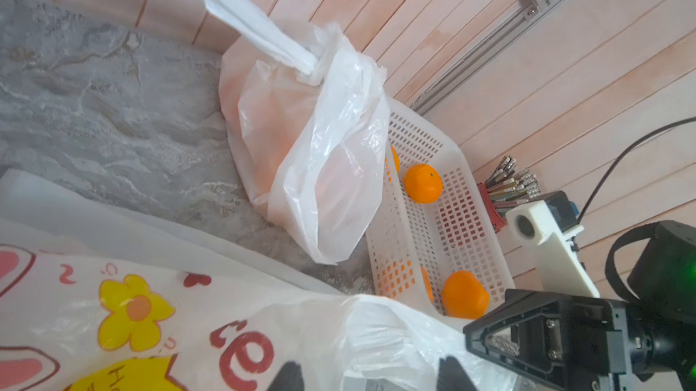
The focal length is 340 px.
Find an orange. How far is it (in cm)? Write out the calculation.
Position in the image: (465, 294)
Edge pixels: (442, 291), (489, 297)
Span in the image = √((489 − 442)² + (297 − 291)²) = 47 px
True span ≈ 7.0 cm
Distance from the camera = focal length × true span / span in the image = 340 × 7.0 / 47 = 50.6 cm
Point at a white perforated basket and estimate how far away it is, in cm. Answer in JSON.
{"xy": [441, 237], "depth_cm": 66.4}
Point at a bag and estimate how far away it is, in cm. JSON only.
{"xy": [301, 94], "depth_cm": 33.1}
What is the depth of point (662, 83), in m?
0.607
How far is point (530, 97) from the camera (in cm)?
73.2
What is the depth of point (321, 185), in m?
0.350
